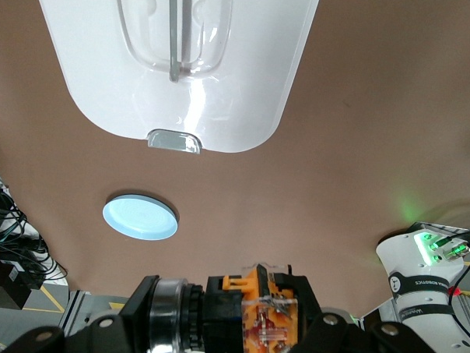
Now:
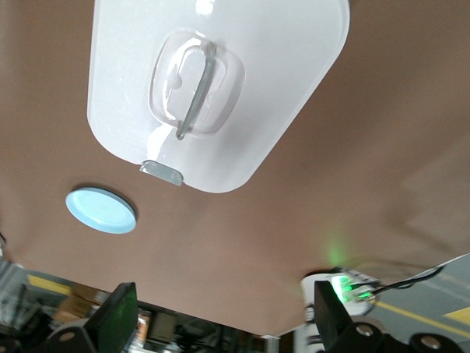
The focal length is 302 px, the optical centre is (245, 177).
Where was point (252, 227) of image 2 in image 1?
[303, 198]
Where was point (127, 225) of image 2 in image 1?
[170, 228]
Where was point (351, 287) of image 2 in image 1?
[438, 243]
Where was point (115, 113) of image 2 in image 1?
[95, 76]
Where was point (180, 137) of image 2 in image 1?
[177, 82]
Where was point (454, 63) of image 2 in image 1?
out of view
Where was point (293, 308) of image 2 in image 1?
[374, 282]
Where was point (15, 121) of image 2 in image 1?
[29, 142]
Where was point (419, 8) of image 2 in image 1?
out of view
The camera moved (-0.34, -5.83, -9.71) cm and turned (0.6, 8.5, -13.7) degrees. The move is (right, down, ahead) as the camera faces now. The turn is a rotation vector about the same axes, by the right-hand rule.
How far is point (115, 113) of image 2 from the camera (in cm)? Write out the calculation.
Same point in image 1: (95, 76)
Lens distortion: small
Without the rotation = (95, 76) rotated by (-0.6, -8.5, 13.7) degrees = (67, 30)
Shift in y = 30 - 113 = -83 px
Pixels from centre = 30 - 177 = -147 px
Depth = (focal length × move down - pixels from centre × move ahead) / shift = (302 × (-5.83) - (-147) × (-9.71)) / (-83) = (-1760.66 - 1427.37) / (-83) = -3188.03 / (-83) = 38.4 cm
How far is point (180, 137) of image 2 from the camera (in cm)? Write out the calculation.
Same point in image 1: (177, 82)
Lens distortion: small
Without the rotation = (177, 82) rotated by (-0.6, -8.5, 13.7) degrees = (154, 62)
Shift in y = 62 - 137 = -75 px
Pixels from centre = 62 - 177 = -115 px
Depth = (focal length × move down - pixels from centre × move ahead) / shift = (302 × (-5.83) - (-115) × (-9.71)) / (-75) = (-1760.66 - 1116.65) / (-75) = -2877.31 / (-75) = 38.4 cm
